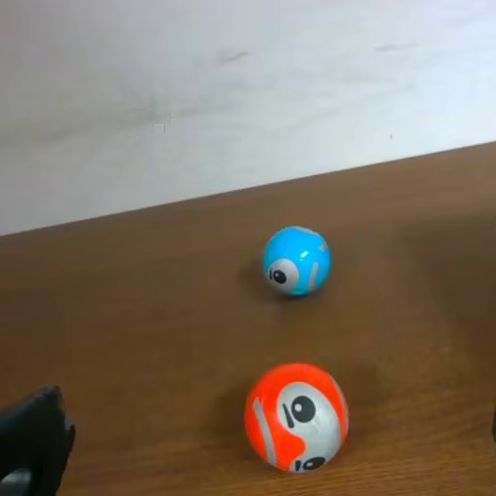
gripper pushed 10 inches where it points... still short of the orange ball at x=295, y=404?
No
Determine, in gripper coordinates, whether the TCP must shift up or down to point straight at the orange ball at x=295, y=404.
Down.
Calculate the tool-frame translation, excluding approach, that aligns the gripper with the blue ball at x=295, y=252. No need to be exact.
Right 1 centimetre, down 9 centimetres.
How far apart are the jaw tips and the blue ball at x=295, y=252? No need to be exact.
Roughly 28 centimetres.
